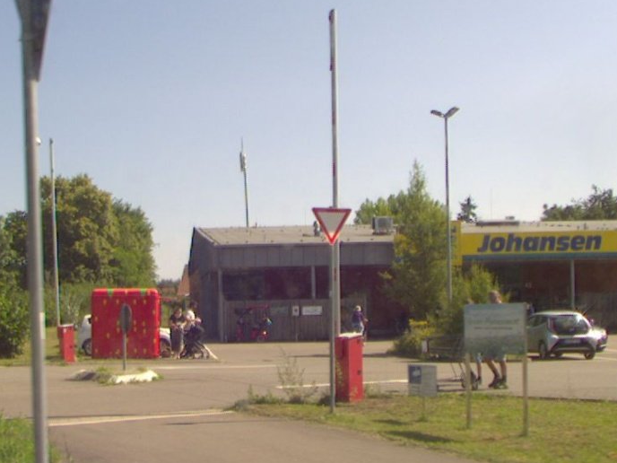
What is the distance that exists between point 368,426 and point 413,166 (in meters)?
23.1

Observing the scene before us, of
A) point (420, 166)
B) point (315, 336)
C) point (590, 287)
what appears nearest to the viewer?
point (420, 166)

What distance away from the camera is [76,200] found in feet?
223

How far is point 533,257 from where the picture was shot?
4403 cm

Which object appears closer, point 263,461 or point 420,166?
point 263,461

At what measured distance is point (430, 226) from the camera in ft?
109

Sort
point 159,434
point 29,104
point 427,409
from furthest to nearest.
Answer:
point 427,409 → point 159,434 → point 29,104

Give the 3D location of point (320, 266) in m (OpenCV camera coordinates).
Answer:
(0.54, 1.75, 45.39)

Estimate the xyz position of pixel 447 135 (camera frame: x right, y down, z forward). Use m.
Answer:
(4.70, -3.12, 31.51)

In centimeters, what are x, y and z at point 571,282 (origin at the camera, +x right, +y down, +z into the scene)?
(1447, 279, 5073)

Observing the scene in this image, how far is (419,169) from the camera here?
34.1m

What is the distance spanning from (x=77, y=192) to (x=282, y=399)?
59.1 m

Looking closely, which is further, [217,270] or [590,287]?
[590,287]

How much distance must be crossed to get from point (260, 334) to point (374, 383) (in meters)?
23.3

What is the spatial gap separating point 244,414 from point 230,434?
2.07 meters

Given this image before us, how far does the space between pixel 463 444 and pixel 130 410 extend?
5.36 meters

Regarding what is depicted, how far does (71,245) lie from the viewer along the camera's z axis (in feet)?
219

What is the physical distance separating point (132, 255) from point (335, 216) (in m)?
62.9

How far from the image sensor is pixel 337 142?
14300 millimetres

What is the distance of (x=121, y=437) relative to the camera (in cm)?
1045

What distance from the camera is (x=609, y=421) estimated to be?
11724mm

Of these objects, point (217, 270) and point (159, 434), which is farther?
point (217, 270)

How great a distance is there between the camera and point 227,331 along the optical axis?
41693mm
